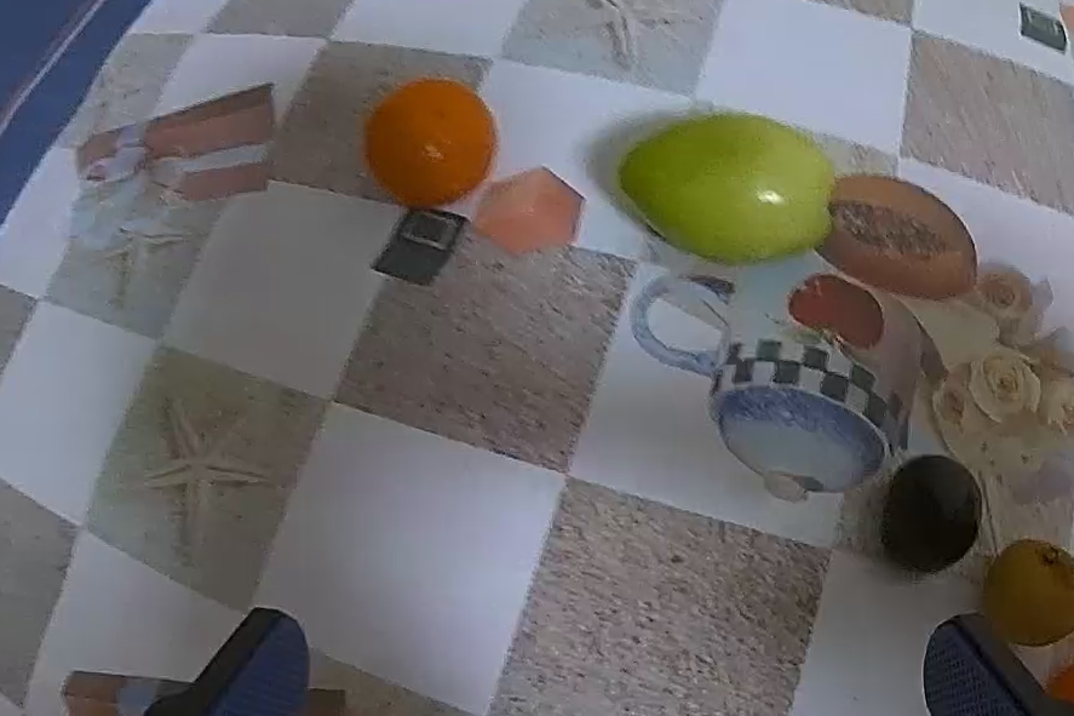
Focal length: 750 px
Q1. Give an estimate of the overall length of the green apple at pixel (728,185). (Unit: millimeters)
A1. 53 mm, roughly.

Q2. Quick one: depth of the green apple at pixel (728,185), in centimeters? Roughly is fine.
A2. The camera is 17 cm from the green apple at pixel (728,185).

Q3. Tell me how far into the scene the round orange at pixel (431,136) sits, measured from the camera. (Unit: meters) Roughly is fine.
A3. Its depth is about 0.19 m.

